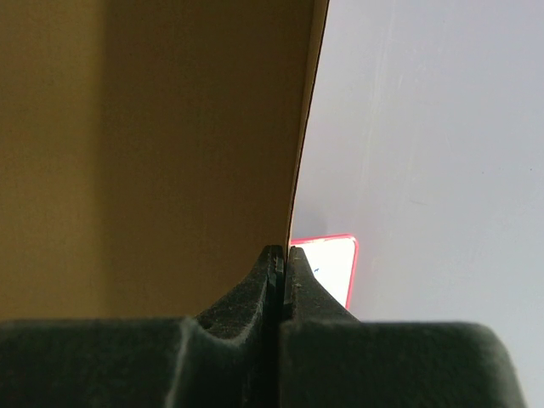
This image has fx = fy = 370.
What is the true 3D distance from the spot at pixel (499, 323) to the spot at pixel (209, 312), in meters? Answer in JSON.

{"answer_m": 0.600}

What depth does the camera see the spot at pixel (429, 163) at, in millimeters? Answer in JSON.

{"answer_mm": 529}

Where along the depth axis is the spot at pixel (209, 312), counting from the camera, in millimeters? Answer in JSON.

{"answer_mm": 80}

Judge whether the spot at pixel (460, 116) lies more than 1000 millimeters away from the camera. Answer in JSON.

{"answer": false}

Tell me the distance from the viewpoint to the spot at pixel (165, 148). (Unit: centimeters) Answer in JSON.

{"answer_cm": 17.6}

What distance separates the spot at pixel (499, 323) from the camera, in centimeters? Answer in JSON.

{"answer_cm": 53.3}

